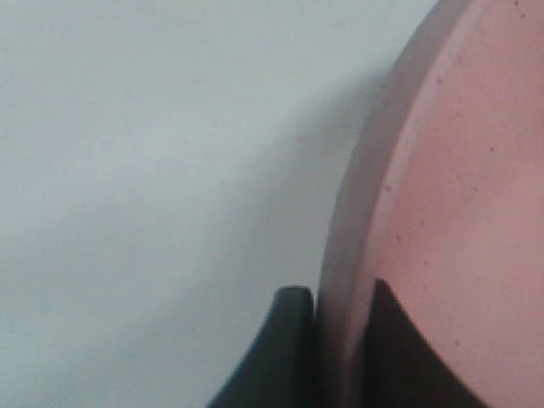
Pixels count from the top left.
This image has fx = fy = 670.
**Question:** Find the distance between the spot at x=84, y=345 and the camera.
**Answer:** 23.6cm

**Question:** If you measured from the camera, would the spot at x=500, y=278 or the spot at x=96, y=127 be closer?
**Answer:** The spot at x=500, y=278

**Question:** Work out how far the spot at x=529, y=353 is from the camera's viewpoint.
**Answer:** 14.9cm

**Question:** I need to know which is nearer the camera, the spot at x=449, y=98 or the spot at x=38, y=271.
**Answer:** The spot at x=449, y=98

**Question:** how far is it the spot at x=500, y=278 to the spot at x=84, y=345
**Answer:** 14.8cm

